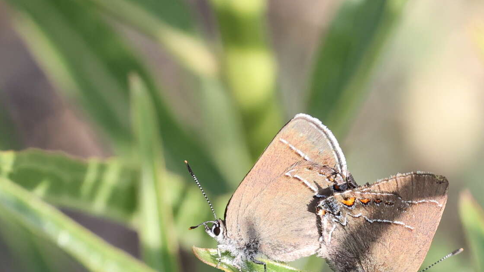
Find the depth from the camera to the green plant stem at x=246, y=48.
about 4.8 inches

